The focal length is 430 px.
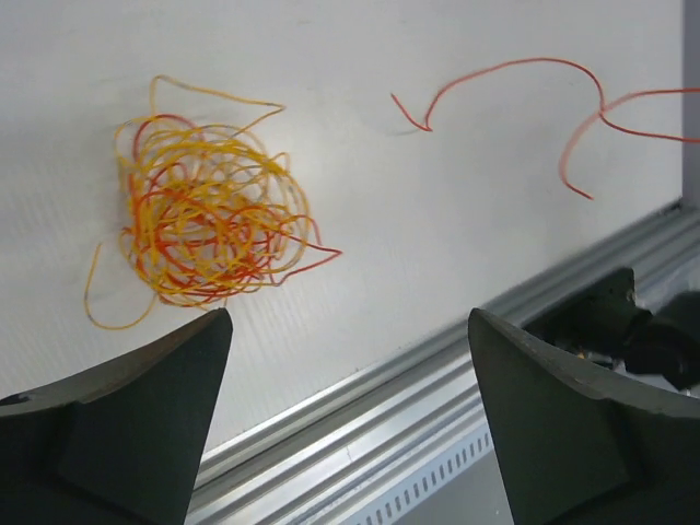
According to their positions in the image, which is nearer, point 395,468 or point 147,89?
point 147,89

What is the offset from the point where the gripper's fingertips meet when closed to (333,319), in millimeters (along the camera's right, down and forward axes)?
(-14, 23, 195)

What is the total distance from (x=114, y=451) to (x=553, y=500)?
3.42 inches

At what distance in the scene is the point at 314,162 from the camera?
315 mm

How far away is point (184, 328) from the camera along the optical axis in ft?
0.399

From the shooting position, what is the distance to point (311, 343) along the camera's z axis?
33.9 centimetres

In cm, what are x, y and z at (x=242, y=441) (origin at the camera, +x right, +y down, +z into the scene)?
(-8.4, 13.0, 32.4)

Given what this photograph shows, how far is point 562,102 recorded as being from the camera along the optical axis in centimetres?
44.0

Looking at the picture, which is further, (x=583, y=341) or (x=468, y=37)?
(x=583, y=341)

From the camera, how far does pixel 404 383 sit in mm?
396

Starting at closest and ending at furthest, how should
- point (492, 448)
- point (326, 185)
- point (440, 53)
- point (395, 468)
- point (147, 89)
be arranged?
point (147, 89) < point (326, 185) < point (440, 53) < point (395, 468) < point (492, 448)

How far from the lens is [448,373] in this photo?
42.2 centimetres

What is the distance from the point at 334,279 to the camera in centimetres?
33.9

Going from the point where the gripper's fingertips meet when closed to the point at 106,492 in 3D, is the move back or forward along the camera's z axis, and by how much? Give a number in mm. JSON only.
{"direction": "back", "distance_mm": 73}

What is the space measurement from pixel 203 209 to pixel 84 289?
87 mm

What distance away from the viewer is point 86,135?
244 mm

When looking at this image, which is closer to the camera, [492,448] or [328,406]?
[328,406]

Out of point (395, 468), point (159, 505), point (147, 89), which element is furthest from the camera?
point (395, 468)

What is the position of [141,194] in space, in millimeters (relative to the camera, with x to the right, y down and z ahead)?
(-124, -44, 250)

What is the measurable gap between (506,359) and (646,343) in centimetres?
37.8

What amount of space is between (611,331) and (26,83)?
1.716 ft

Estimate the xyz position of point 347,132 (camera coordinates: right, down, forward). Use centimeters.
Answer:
(-0.4, -10.3, 32.4)

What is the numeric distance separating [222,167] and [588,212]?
1.363ft

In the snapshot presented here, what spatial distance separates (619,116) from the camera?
49.3 cm

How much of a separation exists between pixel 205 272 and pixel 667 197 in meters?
0.619

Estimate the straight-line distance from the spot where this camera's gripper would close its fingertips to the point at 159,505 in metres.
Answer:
0.077

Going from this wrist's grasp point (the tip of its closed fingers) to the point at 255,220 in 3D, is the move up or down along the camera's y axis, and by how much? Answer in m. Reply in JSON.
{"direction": "up", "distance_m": 0.048}
